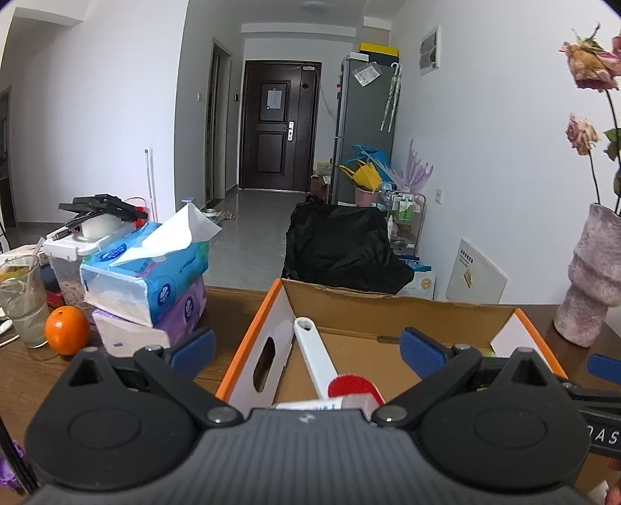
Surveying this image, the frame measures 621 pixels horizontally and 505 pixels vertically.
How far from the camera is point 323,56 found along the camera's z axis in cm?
370.4

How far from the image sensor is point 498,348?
0.330 metres

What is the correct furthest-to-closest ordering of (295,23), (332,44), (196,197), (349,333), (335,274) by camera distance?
(332,44) → (295,23) → (196,197) → (335,274) → (349,333)

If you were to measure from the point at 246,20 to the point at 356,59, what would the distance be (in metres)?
2.256

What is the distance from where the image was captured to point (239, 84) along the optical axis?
382.0cm

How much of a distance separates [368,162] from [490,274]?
5.463 ft

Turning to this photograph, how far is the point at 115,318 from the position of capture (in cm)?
25.4

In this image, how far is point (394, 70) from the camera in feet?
7.710

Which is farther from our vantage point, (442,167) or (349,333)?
(442,167)

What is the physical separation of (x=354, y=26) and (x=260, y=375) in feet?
15.238

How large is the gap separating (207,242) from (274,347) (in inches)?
6.10

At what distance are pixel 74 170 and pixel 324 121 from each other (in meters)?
3.580

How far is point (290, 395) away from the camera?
0.904 ft

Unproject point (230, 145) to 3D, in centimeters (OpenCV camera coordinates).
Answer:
(-114.1, -165.6, 391.4)

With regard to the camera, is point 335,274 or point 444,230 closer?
point 335,274

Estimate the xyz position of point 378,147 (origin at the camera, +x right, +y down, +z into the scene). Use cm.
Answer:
(70.0, -111.3, 271.8)

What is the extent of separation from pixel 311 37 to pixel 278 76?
0.839 metres

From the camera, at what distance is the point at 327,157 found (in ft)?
14.469

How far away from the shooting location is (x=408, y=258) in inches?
73.37

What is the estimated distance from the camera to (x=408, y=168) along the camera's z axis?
2229 millimetres

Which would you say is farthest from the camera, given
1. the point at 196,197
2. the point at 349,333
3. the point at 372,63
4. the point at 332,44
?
the point at 332,44

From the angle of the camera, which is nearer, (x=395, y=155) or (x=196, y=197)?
(x=395, y=155)

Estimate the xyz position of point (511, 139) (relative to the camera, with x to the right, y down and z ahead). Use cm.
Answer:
(83.5, -49.0, 90.3)
